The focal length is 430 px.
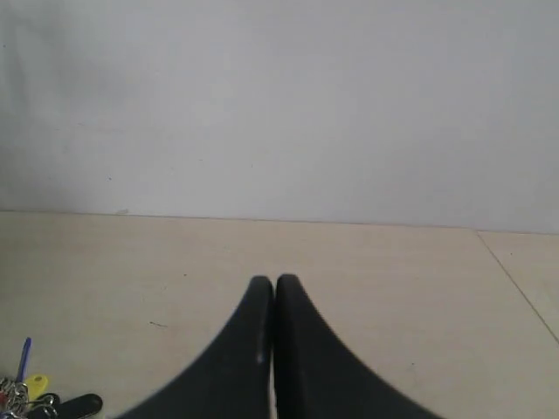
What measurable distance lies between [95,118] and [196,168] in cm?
16.2

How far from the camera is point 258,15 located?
57.1 cm

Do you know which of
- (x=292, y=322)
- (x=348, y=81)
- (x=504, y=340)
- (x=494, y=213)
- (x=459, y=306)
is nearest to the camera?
(x=292, y=322)

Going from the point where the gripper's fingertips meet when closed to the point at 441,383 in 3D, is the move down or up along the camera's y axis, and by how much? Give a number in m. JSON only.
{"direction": "down", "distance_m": 0.173}

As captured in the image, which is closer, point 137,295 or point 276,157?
point 137,295

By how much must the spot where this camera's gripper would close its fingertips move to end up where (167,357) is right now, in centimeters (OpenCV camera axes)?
(-12.1, 14.9, 35.4)

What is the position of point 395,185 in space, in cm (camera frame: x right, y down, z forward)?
(18.9, -1.1, 69.7)

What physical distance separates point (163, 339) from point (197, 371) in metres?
0.462

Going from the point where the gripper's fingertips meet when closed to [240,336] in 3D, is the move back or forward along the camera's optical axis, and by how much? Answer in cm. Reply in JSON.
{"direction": "back", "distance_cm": 3.7}

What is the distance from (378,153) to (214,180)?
263 millimetres

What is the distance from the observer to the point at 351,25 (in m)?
0.577

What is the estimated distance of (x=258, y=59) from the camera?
599 millimetres

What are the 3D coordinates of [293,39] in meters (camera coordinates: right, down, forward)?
(0.021, -0.207, 0.586)

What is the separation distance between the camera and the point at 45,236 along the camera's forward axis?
0.659 meters

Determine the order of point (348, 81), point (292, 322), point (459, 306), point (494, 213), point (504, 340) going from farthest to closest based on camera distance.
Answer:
1. point (494, 213)
2. point (348, 81)
3. point (459, 306)
4. point (504, 340)
5. point (292, 322)

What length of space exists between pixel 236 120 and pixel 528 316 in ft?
1.566

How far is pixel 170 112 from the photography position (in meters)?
0.636

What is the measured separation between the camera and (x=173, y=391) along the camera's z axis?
65 millimetres

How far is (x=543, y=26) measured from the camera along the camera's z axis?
0.580 metres

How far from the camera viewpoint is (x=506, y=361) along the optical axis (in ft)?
1.622

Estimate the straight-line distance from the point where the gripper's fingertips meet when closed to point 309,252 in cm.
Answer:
54.4

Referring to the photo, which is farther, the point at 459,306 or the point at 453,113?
the point at 453,113

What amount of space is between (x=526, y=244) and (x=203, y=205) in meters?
0.535

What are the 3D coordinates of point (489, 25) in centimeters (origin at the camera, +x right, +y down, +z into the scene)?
(28.1, -22.2, 57.9)

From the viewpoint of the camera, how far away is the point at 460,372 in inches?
18.81

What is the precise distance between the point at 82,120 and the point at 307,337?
25.39 inches

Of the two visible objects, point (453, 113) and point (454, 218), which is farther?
point (454, 218)
